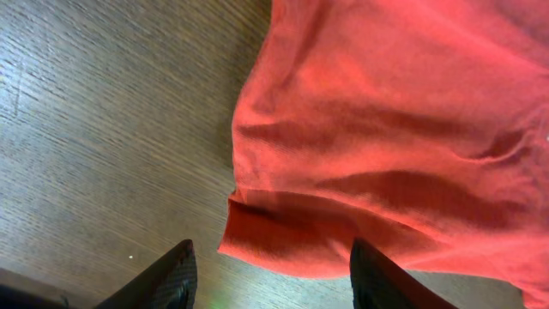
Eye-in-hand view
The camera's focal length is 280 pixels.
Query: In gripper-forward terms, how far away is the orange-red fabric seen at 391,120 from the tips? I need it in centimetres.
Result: Approx. 5 cm
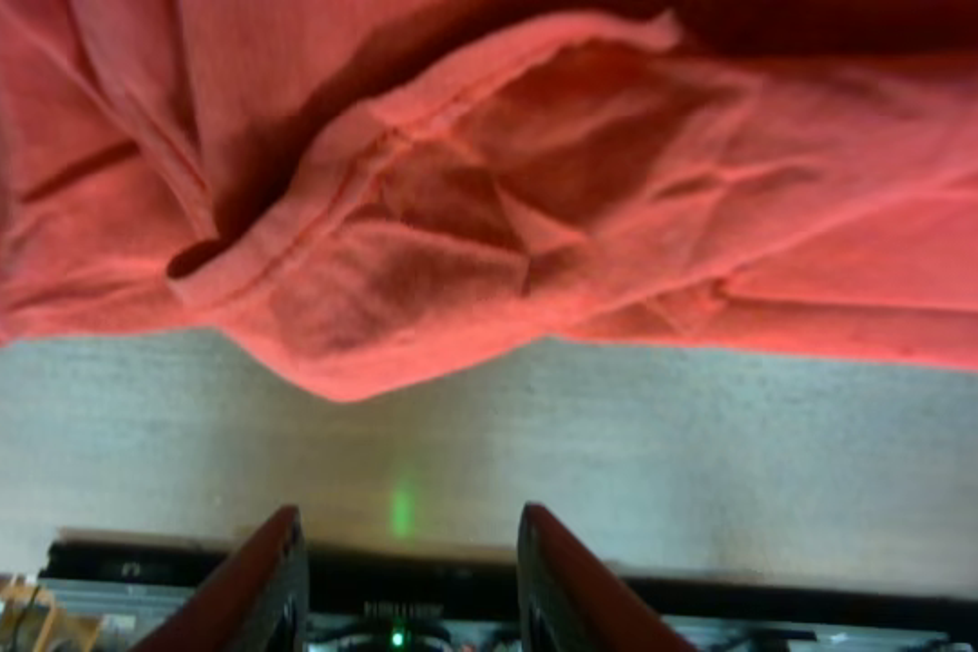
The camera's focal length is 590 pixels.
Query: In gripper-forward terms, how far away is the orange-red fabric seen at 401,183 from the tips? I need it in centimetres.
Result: Approx. 5 cm
